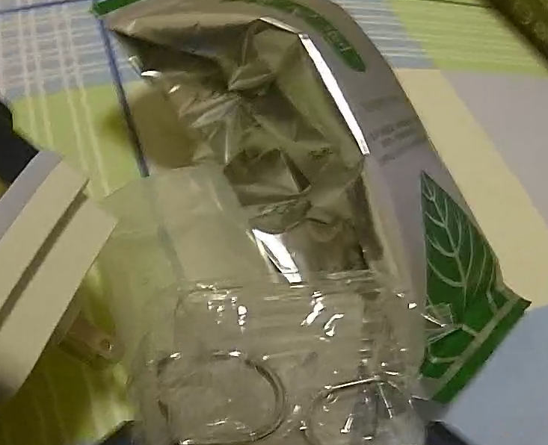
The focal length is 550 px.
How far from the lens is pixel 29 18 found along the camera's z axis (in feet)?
0.78

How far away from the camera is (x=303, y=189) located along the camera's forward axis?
17.0 centimetres

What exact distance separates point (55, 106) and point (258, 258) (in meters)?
0.11

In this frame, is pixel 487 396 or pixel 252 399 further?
pixel 487 396

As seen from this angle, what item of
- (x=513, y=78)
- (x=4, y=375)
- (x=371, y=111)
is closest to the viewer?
(x=4, y=375)

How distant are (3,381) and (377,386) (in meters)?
0.08

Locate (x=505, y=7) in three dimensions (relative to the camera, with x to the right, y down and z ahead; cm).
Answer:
(16.0, -15.5, 34.9)

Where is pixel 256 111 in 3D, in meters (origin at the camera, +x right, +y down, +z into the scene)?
(-0.006, -0.035, 0.175)

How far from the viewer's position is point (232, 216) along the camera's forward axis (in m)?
0.17

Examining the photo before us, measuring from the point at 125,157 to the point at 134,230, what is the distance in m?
0.06

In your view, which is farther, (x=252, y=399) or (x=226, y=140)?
(x=226, y=140)

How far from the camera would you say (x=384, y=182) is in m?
0.16

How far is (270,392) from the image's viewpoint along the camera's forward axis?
0.11 m

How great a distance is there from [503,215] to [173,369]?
0.588 feet

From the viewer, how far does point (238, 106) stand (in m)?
0.18

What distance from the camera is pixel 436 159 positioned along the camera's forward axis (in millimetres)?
181

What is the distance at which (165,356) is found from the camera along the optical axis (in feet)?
0.36

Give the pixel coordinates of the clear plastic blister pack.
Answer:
(278,401)
